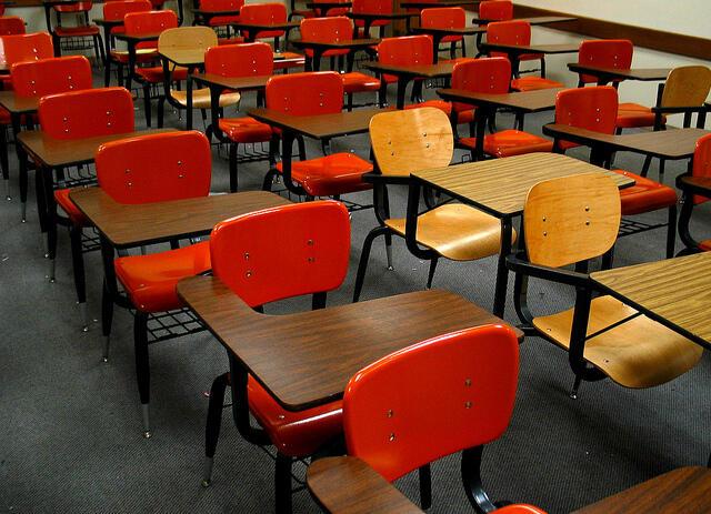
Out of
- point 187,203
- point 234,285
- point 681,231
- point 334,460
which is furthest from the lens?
point 681,231

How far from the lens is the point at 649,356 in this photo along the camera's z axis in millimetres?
2213

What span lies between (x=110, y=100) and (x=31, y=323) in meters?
1.04

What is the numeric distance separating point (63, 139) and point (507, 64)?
2587mm

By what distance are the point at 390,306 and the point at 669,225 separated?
2182 millimetres

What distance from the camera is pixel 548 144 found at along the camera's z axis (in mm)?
4234

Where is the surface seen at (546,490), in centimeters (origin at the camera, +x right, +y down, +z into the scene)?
(57, 70, 233)

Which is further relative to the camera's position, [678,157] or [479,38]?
[479,38]

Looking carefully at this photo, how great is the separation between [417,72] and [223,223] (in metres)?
3.10

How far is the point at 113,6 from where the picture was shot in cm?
713

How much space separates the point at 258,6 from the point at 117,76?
5.09 ft

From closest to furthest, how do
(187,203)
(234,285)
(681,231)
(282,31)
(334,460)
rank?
(334,460) < (234,285) < (187,203) < (681,231) < (282,31)

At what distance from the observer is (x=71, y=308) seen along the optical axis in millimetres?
3346

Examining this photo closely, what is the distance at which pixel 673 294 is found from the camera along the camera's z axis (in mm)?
1928

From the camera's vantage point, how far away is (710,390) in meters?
2.87

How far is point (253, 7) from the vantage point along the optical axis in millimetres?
6965

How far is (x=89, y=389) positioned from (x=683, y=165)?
4527 mm

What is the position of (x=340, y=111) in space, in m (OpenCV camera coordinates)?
(-0.08, -0.75, 4.01)

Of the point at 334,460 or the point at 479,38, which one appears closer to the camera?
the point at 334,460

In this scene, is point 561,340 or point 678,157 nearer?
point 561,340

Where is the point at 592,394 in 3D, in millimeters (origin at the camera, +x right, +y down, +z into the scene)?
(858, 499, 2805)

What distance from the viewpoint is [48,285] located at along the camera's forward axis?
3.54 meters

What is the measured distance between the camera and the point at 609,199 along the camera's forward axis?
8.38ft
